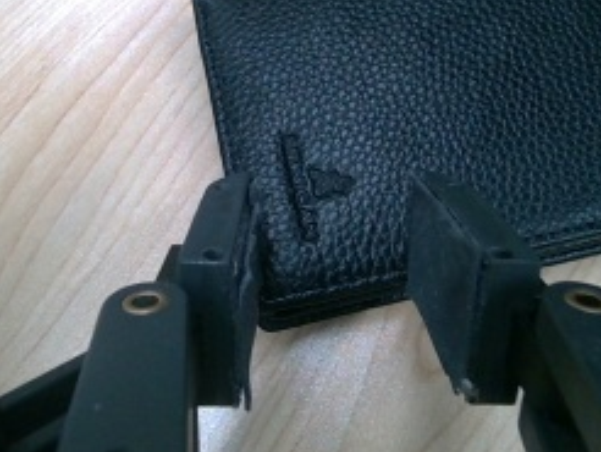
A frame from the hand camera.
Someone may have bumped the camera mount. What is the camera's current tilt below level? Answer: 69°
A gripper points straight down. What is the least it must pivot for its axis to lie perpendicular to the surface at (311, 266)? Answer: 6°
